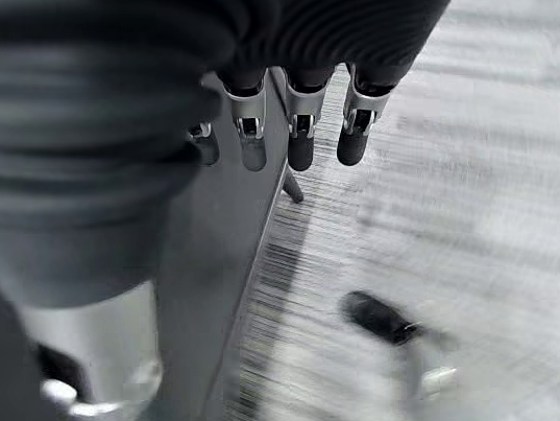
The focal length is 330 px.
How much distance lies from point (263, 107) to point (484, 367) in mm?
590

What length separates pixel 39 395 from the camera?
0.14 meters

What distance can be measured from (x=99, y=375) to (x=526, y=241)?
0.67 metres

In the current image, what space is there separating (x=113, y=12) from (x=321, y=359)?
629 millimetres

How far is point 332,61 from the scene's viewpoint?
0.09 meters

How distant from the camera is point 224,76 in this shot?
4.29 inches

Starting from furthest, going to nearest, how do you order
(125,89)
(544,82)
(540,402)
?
(544,82) > (540,402) > (125,89)

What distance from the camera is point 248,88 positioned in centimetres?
12.2

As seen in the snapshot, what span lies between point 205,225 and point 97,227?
0.677 ft

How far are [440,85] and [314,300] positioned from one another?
476 millimetres

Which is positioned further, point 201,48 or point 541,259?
point 541,259

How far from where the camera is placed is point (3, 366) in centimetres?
12.0

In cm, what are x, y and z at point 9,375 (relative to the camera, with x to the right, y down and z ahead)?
(-10.7, 6.5, 12.3)

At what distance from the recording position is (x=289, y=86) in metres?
0.15

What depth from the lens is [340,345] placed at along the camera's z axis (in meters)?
0.58

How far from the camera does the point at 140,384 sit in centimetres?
6.6

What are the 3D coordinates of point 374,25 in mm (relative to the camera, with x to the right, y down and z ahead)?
(21, -40, 74)

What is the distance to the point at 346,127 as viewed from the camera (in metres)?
0.16

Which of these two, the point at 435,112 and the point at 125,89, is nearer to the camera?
the point at 125,89

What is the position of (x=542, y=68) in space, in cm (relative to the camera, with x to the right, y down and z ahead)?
(47.1, -25.3, 61.1)

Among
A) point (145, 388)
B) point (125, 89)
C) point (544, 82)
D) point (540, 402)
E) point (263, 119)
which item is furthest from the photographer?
point (544, 82)

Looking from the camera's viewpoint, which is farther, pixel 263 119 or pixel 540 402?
pixel 540 402
